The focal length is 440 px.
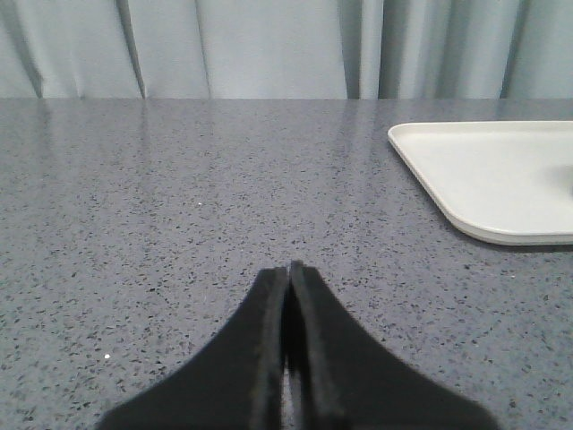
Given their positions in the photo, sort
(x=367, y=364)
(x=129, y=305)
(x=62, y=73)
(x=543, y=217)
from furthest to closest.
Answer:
(x=62, y=73)
(x=543, y=217)
(x=129, y=305)
(x=367, y=364)

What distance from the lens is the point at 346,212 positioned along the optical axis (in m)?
0.304

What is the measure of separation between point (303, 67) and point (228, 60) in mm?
96

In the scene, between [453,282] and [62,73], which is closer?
[453,282]

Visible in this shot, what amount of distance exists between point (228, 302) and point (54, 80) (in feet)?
1.588

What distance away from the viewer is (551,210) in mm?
306

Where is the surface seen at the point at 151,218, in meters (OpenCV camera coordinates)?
(-0.091, 0.016, 0.297)

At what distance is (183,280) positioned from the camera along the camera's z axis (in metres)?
0.235

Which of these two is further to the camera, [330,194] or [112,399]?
[330,194]

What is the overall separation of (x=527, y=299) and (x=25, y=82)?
1.996ft

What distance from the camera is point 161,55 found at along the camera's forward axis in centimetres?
55.5

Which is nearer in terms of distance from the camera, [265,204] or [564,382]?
[564,382]

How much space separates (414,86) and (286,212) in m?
0.364

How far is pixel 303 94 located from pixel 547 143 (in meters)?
0.291

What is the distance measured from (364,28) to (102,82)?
340 millimetres

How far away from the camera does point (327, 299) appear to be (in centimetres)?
9.6

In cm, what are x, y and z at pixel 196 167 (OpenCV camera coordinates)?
(-7.7, -2.3, 37.4)

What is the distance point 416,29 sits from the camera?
1.786ft

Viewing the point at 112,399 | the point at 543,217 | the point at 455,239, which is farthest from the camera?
the point at 543,217

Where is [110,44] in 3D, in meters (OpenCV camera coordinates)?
(-0.218, -0.186, 0.545)

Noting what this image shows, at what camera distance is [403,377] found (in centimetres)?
6.7

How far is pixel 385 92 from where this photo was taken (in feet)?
1.956

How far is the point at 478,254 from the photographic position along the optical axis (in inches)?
10.17
